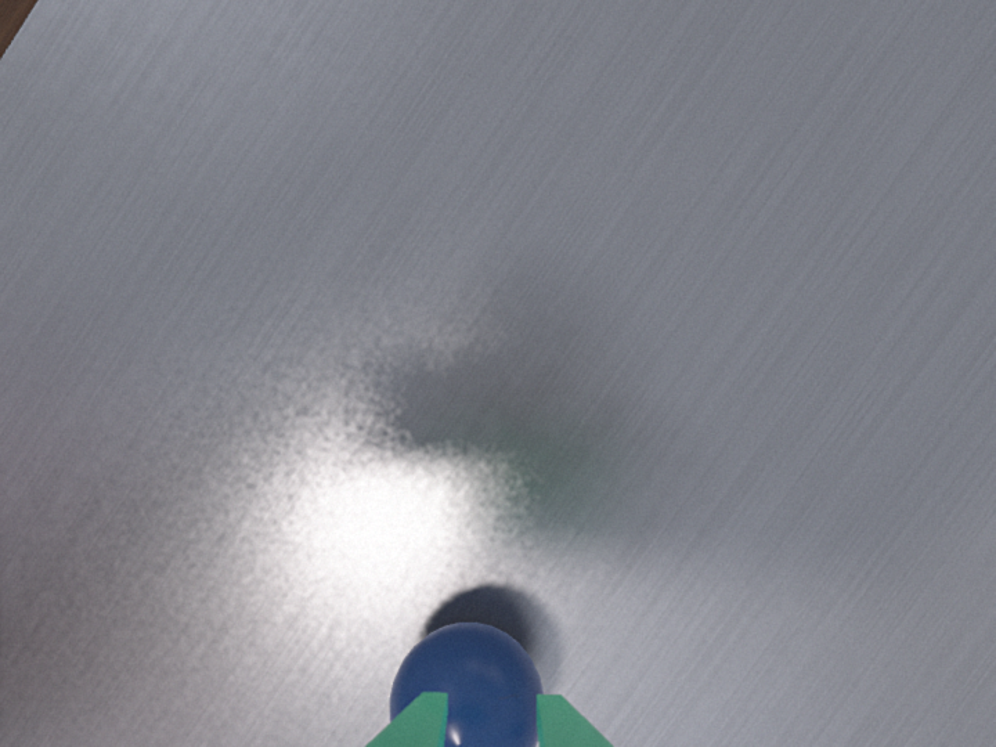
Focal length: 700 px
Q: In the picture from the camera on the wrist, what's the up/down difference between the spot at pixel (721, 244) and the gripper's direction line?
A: up by 3.4 inches
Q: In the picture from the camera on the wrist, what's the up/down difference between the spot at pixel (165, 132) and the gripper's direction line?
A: up by 4.6 inches
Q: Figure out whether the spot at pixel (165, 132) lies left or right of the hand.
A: left
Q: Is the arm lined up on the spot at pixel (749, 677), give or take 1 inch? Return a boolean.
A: false
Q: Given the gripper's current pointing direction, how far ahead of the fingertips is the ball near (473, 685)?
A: 1.2 inches
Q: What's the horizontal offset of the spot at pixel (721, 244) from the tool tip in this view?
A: right by 2.2 inches
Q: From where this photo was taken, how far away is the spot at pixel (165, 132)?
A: 7.0 inches
